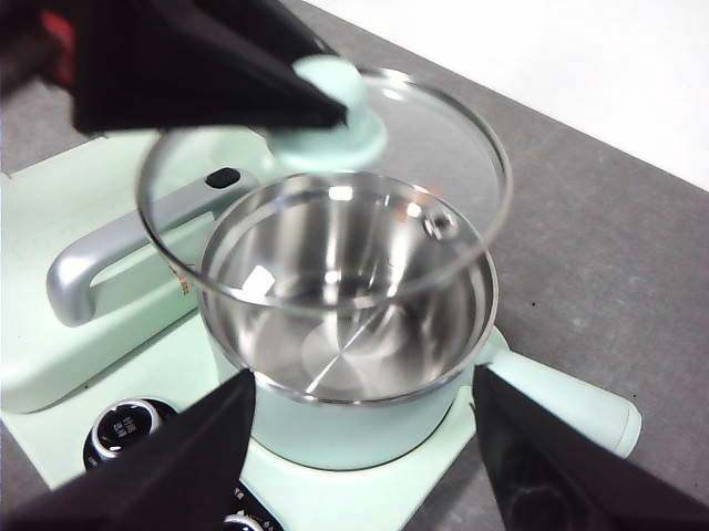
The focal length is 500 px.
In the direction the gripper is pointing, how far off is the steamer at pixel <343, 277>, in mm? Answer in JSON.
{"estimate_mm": 190}
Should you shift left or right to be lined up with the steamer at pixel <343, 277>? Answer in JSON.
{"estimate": "left"}
